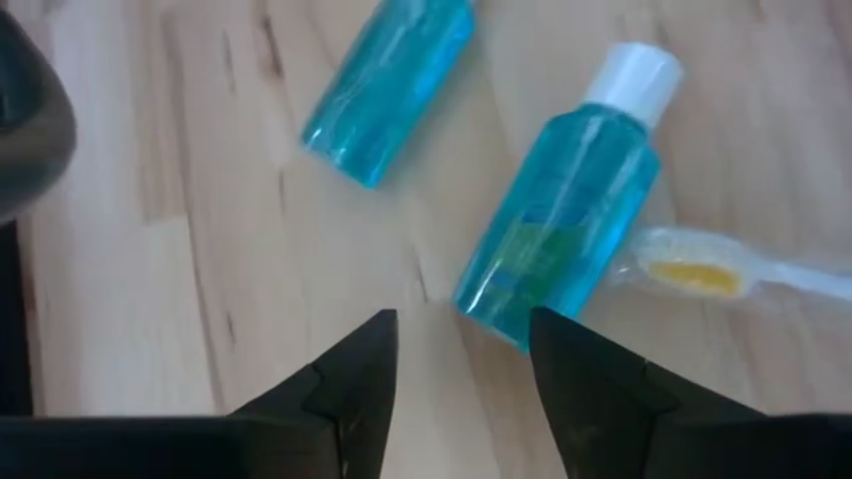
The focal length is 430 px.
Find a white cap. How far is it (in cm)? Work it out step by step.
Pixel: (637, 81)
Opposite edges: (604, 67), (672, 96)
Span in the image = sqrt((672 - 604)^2 + (96 - 67)^2) = 74 px
Physical span: about 2.1 cm
Distance from the camera = focal length * physical span / span in the image = 430 * 2.1 / 74 = 12.2 cm
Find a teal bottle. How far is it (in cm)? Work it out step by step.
Pixel: (581, 186)
Opposite edges: (498, 334), (659, 49)
Span in the image = sqrt((659 - 498)^2 + (334 - 49)^2) = 327 px
Physical span: about 9.3 cm
Distance from the camera = focal length * physical span / span in the image = 430 * 9.3 / 327 = 12.2 cm
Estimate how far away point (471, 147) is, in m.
0.149
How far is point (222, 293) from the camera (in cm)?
17.1
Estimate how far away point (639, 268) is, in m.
0.133
